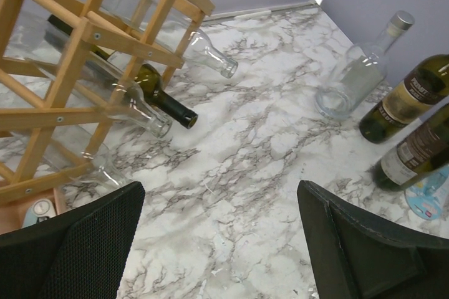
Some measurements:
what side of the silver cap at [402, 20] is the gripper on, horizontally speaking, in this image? left
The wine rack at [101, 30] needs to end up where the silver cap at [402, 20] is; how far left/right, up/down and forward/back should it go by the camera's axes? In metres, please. right by 0.408 m, then up by 0.079 m, then forward by 0.136 m
